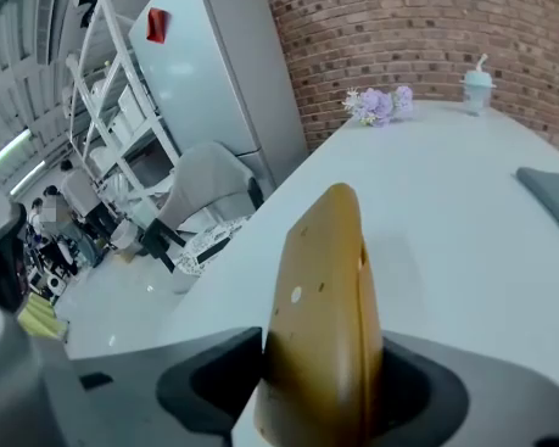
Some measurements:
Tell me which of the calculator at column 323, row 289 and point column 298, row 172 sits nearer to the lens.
The calculator at column 323, row 289 is closest.

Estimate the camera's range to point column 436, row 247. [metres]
I'd estimate 0.125 m.

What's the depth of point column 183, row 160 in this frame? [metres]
Approximately 0.849 m.

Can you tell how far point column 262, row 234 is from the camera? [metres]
Roughly 0.219 m from the viewpoint.

